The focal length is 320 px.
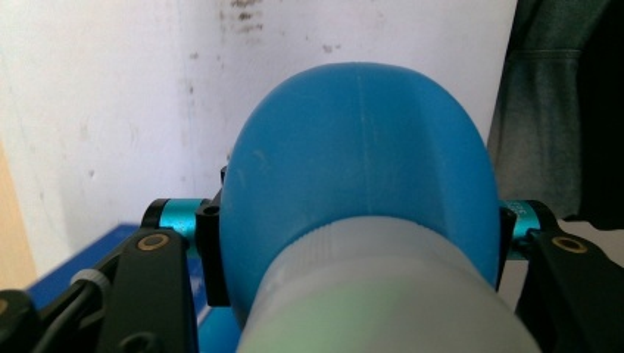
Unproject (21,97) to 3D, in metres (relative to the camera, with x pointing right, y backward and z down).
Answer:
(-0.293, -0.319, -0.080)

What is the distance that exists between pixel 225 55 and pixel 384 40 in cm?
14.7

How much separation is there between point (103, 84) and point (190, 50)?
9.6 centimetres

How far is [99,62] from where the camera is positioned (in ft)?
1.002

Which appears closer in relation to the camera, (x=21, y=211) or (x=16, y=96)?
(x=16, y=96)

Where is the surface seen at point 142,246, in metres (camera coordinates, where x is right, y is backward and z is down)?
(-0.044, -0.082, 0.018)

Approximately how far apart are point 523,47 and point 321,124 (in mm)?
453

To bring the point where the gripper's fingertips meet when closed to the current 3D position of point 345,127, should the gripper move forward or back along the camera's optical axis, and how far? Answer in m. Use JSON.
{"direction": "back", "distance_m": 0.031}

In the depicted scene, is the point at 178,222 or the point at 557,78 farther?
the point at 557,78

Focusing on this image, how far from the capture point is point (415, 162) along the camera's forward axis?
82mm

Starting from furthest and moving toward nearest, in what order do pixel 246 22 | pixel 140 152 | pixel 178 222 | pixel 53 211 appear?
pixel 53 211 → pixel 140 152 → pixel 246 22 → pixel 178 222

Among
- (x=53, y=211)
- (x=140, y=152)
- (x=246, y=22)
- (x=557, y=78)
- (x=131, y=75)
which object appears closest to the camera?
(x=246, y=22)

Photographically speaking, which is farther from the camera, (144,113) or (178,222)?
(144,113)

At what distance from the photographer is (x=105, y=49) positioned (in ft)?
0.988

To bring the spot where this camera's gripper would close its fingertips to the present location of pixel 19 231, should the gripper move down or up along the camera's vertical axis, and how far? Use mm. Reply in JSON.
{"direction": "down", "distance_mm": 56}

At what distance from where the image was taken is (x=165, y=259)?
0.077 metres

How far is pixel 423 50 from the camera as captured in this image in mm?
288

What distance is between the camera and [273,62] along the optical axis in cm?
29.7

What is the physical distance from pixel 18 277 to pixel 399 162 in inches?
19.80

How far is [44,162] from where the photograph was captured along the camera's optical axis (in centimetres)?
34.0

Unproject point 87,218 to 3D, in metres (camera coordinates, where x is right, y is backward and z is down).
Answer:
(-0.254, -0.358, 0.047)

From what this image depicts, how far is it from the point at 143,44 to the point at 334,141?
295 mm

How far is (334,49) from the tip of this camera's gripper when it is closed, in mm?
217

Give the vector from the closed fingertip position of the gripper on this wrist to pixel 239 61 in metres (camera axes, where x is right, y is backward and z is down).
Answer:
(-0.078, -0.185, -0.116)

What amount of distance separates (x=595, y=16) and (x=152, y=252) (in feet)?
1.603

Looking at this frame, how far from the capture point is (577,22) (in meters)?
0.363

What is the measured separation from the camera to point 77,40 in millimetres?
300
